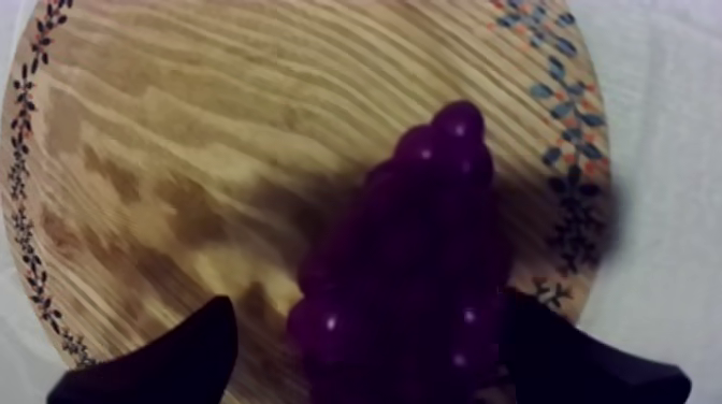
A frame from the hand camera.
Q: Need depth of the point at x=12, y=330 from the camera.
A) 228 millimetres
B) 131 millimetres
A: A)
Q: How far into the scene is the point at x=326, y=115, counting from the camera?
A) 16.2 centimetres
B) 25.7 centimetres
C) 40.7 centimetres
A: A)
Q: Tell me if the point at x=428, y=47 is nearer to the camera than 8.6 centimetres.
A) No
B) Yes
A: A)
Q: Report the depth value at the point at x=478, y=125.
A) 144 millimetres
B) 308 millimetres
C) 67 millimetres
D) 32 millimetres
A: A)
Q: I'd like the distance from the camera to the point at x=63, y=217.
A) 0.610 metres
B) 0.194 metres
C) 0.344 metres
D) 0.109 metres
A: B)
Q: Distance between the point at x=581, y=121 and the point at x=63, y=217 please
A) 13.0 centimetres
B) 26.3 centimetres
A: B)
